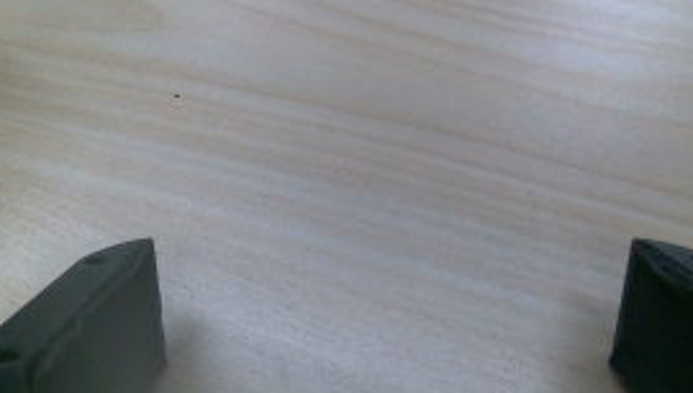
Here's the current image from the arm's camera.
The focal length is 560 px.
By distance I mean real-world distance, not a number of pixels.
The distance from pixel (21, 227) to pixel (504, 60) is 117 millimetres.
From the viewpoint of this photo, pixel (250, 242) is 113 millimetres away.
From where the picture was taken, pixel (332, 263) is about 111 millimetres away.
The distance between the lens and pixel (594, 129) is 130 millimetres.
